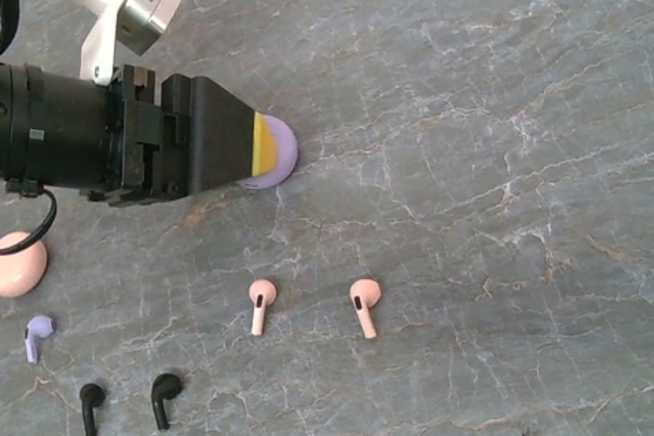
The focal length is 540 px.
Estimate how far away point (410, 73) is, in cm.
34.3
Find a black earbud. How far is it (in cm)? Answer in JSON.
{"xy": [166, 387], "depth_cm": 31.1}
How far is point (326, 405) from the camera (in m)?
0.28
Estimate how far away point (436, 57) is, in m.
0.34
